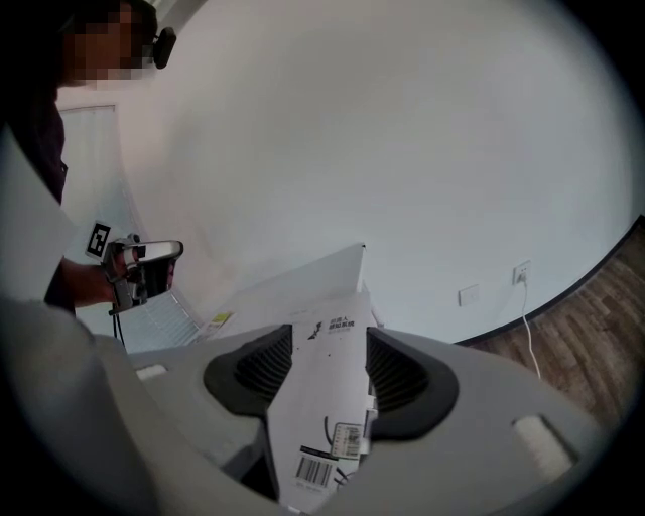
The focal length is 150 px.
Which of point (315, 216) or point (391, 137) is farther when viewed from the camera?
point (315, 216)

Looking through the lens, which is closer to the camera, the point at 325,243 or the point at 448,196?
the point at 448,196

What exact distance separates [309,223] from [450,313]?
63.2 centimetres

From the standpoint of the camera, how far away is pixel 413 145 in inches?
11.89

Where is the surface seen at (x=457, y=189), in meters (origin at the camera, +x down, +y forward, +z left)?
(-0.177, 0.311, -0.351)

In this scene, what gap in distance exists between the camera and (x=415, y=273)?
455 mm

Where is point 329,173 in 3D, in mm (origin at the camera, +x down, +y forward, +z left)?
(-235, 402, -12)

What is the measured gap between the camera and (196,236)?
26.13 inches

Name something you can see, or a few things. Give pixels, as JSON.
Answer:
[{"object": "white book", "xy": [323, 404]}]

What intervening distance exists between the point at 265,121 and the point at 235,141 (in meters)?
0.14

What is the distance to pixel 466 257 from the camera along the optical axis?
14.73 inches

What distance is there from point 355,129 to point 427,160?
8.03 inches

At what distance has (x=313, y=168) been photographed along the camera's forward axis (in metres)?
0.41

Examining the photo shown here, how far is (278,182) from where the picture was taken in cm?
45.3

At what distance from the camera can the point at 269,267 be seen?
62.5cm

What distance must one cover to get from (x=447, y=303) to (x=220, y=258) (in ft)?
3.39

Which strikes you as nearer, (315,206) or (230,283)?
(315,206)

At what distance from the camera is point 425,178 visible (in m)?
0.33
